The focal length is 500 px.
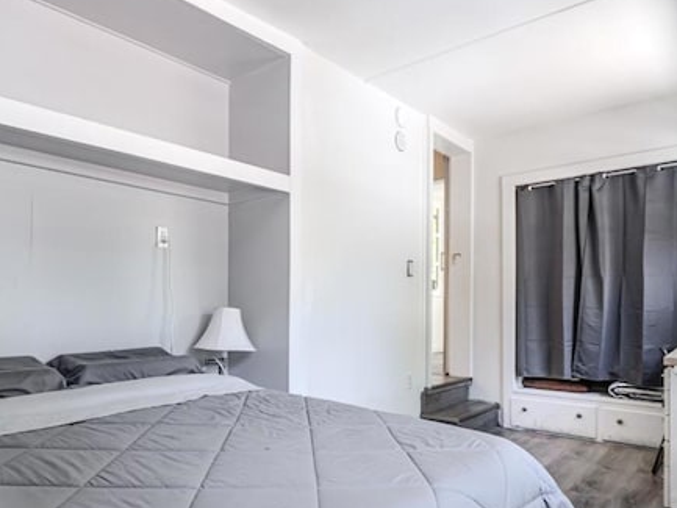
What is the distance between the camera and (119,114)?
2533 mm

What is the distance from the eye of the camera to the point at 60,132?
193 centimetres

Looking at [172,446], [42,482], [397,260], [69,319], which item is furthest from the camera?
[397,260]

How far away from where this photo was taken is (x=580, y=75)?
11.9 feet

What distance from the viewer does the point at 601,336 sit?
162 inches

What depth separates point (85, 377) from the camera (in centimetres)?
195

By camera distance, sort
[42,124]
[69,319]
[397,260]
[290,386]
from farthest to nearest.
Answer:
1. [397,260]
2. [290,386]
3. [69,319]
4. [42,124]

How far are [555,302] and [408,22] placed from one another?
2618mm

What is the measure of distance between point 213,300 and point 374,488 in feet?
6.87

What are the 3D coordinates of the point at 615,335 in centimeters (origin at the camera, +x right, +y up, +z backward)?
(211, -65, -413)

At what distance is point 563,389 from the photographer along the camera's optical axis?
169 inches

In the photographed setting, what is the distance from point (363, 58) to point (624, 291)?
263 centimetres

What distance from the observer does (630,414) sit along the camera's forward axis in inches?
157

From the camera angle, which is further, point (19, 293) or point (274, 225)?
point (274, 225)

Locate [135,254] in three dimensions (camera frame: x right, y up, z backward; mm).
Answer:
(-1081, 1, -2535)

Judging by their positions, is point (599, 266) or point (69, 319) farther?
point (599, 266)

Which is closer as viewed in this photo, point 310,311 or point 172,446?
point 172,446

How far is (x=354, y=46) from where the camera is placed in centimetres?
311

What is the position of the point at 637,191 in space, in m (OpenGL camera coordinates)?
(2.18, 0.44, -4.10)

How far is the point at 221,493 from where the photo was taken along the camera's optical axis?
976mm

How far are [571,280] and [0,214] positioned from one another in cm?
402

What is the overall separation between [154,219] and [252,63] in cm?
111

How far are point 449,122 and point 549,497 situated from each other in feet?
11.4
